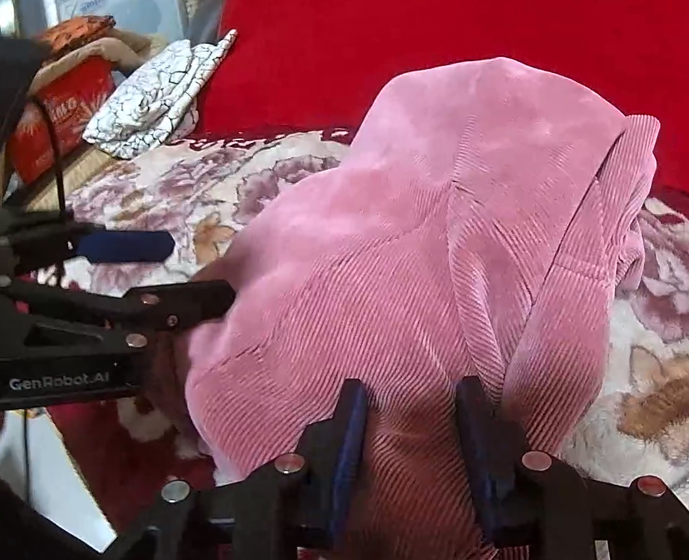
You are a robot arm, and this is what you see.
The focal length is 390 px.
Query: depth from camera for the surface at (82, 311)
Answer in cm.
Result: 11.2
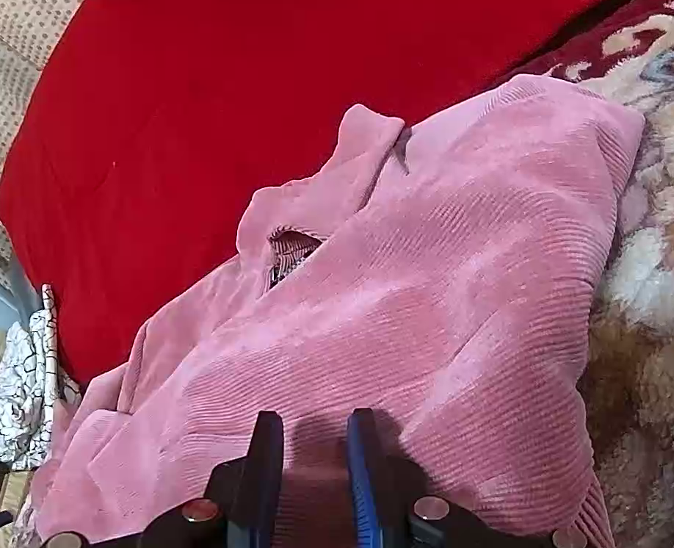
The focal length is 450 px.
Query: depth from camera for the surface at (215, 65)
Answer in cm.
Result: 45.2
